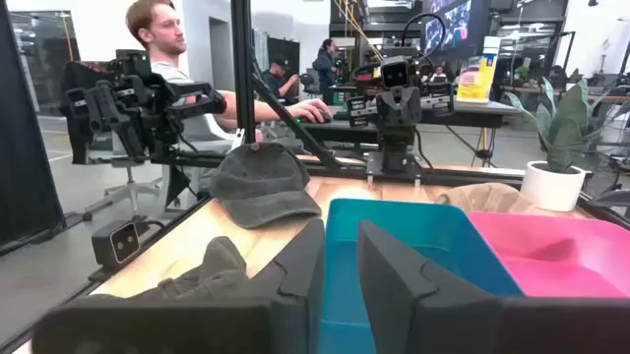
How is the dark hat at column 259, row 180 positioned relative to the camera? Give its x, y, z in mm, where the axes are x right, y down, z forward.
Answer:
(-101, 4, 594)
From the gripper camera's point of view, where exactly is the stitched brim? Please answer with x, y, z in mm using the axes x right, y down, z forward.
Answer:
(-105, 57, 544)
